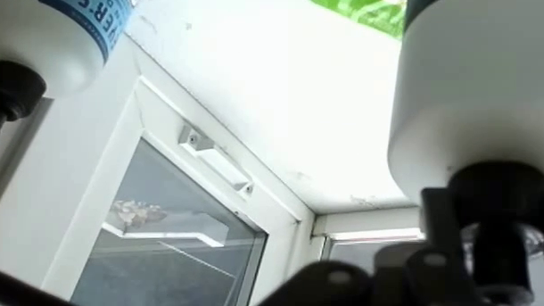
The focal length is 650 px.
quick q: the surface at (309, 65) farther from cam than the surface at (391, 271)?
yep
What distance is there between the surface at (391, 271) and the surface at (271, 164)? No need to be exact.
20 inches
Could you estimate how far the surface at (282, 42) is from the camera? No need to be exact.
19 inches
